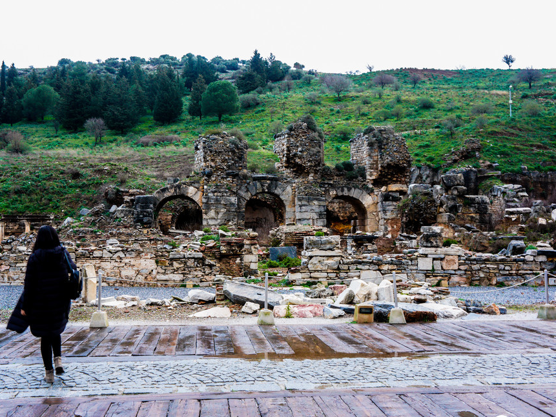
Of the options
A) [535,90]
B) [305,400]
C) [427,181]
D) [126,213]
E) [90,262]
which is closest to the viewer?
[305,400]

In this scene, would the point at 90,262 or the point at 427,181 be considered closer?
the point at 90,262

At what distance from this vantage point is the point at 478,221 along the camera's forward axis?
2252cm

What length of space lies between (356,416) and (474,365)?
6.30 feet

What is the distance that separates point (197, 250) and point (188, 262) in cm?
48

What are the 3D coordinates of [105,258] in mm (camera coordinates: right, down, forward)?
(-5815, 1685, 13672)

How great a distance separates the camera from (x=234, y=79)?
78.3 metres

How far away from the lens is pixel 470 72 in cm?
7438

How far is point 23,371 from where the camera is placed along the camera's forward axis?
3900mm

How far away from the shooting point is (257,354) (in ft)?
15.3

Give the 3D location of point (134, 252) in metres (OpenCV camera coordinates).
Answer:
(-4.79, 1.48, 13.61)

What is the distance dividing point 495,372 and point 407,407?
4.67 feet

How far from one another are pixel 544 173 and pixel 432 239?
22.2 m

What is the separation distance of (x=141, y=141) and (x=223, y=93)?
12925mm

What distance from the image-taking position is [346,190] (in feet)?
77.5

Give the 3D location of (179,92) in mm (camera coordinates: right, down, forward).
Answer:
(-12718, -14883, 52754)

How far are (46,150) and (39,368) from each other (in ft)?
132

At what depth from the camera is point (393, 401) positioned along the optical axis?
3411 millimetres

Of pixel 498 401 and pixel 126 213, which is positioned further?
pixel 126 213

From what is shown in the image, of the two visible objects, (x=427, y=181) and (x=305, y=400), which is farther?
(x=427, y=181)

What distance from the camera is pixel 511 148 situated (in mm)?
35440

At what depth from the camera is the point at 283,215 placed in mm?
22699

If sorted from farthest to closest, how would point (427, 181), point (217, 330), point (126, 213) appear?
point (427, 181) > point (126, 213) > point (217, 330)
